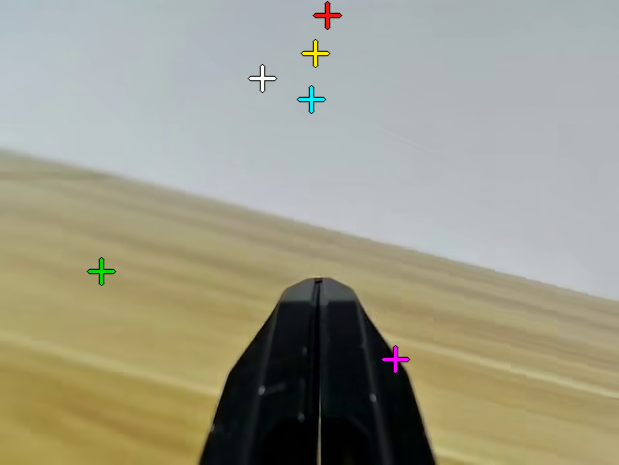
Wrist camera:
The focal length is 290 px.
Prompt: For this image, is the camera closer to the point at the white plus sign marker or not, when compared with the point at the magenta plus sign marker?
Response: No

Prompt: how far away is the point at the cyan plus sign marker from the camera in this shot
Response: 56.2 centimeters

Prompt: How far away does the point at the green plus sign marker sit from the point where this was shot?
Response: 28.6 centimeters

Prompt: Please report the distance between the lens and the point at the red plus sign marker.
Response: 51.8 centimeters

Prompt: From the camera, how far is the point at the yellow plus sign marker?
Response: 53.7 centimeters

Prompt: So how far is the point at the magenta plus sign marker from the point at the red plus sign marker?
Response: 63.3 centimeters

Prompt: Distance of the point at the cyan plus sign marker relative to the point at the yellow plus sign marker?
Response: 7.4 centimeters

